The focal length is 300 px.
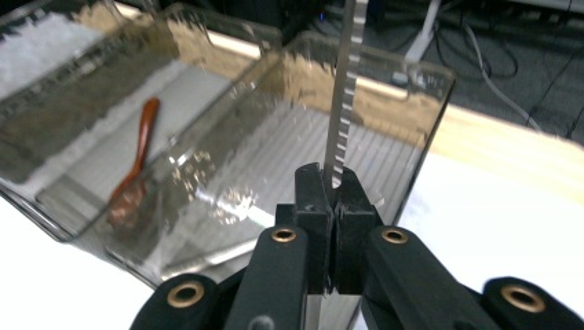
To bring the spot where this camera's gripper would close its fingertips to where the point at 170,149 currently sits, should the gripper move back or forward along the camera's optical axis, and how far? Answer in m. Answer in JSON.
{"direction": "forward", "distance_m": 0.117}

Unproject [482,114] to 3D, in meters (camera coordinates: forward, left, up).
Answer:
(1.236, -0.795, 0.209)

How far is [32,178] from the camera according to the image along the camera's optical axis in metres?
0.319

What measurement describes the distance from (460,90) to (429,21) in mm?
384

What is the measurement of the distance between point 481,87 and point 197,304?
1572 millimetres

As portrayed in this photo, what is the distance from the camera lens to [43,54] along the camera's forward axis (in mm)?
412

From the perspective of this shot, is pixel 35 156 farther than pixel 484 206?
Yes

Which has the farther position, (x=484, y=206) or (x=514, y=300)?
(x=484, y=206)

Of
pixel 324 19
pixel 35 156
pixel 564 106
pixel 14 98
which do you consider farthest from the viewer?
pixel 324 19

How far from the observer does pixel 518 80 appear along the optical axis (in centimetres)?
132.2

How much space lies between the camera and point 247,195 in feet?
0.938

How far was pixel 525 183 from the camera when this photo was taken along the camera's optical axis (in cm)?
27.0

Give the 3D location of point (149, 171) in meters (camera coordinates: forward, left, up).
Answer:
(0.219, 0.104, -0.005)

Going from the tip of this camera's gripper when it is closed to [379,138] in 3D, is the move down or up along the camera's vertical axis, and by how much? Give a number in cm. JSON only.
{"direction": "up", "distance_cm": 3.5}

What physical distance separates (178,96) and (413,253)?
1.214 ft

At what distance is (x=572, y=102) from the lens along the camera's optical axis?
4.024 ft

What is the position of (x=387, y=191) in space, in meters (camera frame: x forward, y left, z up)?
(0.279, -0.090, -0.025)

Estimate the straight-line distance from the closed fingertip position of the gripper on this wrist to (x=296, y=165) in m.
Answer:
0.190

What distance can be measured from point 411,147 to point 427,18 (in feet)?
4.660

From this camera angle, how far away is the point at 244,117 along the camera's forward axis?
0.903 ft

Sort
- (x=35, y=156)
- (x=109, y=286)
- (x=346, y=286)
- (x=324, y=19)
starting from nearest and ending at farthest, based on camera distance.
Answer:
(x=346, y=286) < (x=109, y=286) < (x=35, y=156) < (x=324, y=19)

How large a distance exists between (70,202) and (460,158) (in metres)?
0.388

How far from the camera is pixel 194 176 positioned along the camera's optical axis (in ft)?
0.831

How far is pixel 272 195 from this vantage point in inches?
11.18

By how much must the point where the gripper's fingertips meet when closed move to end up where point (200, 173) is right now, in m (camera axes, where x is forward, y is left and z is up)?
(0.145, 0.087, -0.001)

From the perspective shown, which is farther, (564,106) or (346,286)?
(564,106)

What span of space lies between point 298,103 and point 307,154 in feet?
0.247
